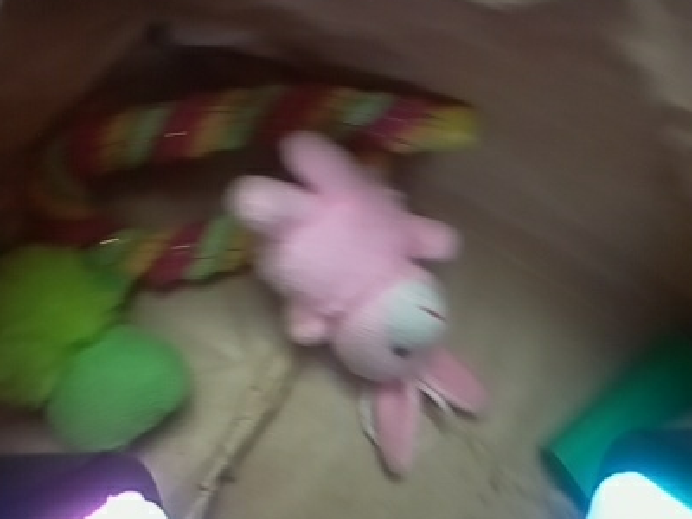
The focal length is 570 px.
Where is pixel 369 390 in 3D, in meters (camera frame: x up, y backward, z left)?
(-0.044, -0.191, -0.008)

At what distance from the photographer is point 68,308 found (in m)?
0.149

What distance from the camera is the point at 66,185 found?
0.177m

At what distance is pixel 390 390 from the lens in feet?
0.607

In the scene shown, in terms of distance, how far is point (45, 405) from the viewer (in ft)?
0.487

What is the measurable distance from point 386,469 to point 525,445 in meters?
0.049

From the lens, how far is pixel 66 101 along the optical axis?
0.171 metres

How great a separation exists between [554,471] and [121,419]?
5.52 inches

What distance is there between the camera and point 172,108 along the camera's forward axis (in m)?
0.178

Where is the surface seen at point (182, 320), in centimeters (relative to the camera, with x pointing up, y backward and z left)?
(-2.0, -18.9, 5.4)

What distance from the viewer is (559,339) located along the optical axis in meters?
0.204

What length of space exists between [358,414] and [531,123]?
109 mm

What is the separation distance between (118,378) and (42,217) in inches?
2.48

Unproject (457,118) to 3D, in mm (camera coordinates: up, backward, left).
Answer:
(44, -178, -35)

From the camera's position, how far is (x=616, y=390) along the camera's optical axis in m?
0.192

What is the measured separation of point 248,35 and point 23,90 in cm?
6.6

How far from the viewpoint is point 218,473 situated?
0.166 meters

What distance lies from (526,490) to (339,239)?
0.363 feet
